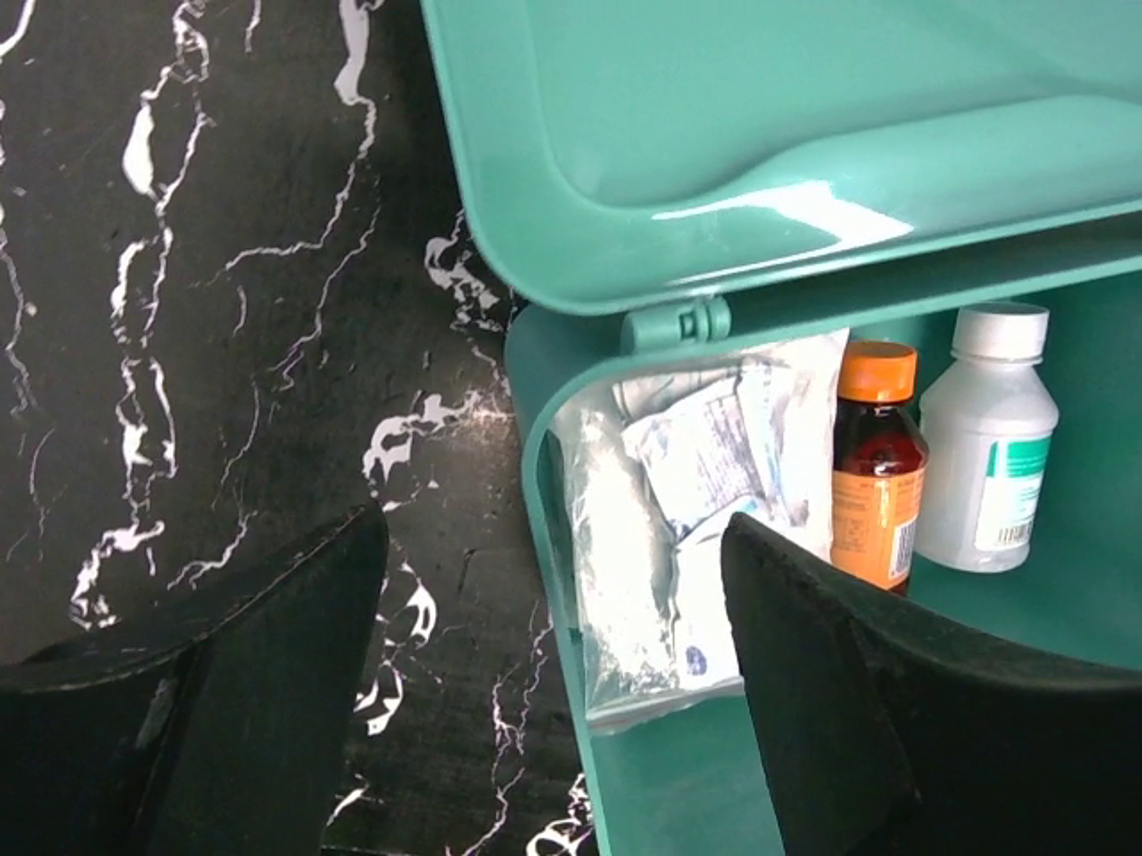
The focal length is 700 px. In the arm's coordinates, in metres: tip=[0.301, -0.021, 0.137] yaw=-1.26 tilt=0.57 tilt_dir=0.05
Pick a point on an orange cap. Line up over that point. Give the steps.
Orange cap: pixel (878, 370)
Going straight down, the gripper lands at: (549, 521)
Offset right in the image ≈ 0.128 m
Offset up in the image ≈ 0.008 m
Image right, in the arm's axes = (cos(yaw), sin(yaw)) = (cos(-1.26), sin(-1.26)) = (0.306, -0.952)
Image up, in the arm's axes = (-sin(yaw), cos(yaw)) = (0.952, 0.306)
Move = offset right × image right + offset up × image up = 0.128 × (0.306, -0.952) + 0.008 × (0.952, 0.306) = (0.047, -0.119) m
New position = tip + move = (0.301, -0.021) + (0.047, -0.119) = (0.348, -0.140) m
Length of the move = √(0.047² + (-0.119)²) = 0.128 m
Already lined up (within 0.02 m)? 0.128 ≥ 0.02, so no
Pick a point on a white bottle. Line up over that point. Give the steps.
White bottle: pixel (989, 414)
Going straight down, the gripper lands at: (549, 521)
Offset right in the image ≈ 0.173 m
Offset up in the image ≈ -0.008 m, after correcting for the viewing angle (in raw pixels, the point is above the landing spot)
Image right, in the arm's axes = (cos(yaw), sin(yaw)) = (cos(-1.26), sin(-1.26)) = (0.306, -0.952)
Image up, in the arm's axes = (-sin(yaw), cos(yaw)) = (0.952, 0.306)
Move = offset right × image right + offset up × image up = 0.173 × (0.306, -0.952) + (-0.008) × (0.952, 0.306) = (0.045, -0.167) m
New position = tip + move = (0.301, -0.021) + (0.045, -0.167) = (0.346, -0.188) m
Length of the move = √(0.045² + (-0.167)²) = 0.173 m
Already lined up (within 0.02 m)? 0.173 ≥ 0.02, so no
